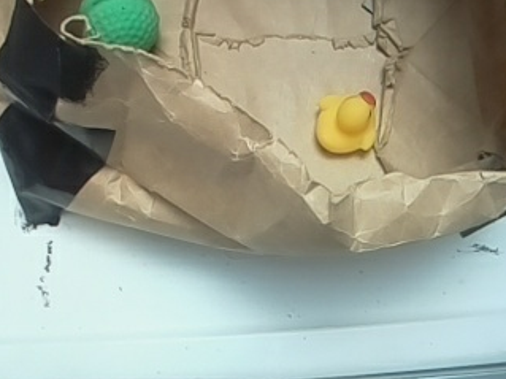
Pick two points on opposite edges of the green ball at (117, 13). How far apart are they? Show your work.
True span ≈ 3.9 cm
Edge pixels: (81, 6), (159, 21)
Span in the image = sqrt((159 - 81)^2 + (21 - 6)^2) = 79 px
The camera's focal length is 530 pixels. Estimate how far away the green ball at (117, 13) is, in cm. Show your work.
Depth = focal length * true span / span in the image = 530 * 3.9 / 79 = 26.2 cm
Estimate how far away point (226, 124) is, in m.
0.19
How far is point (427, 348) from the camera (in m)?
0.28
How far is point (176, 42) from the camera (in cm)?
29.5
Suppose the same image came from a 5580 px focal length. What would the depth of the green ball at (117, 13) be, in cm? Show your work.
Depth = focal length * true span / span in the image = 5580 * 3.9 / 79 = 275.5 cm
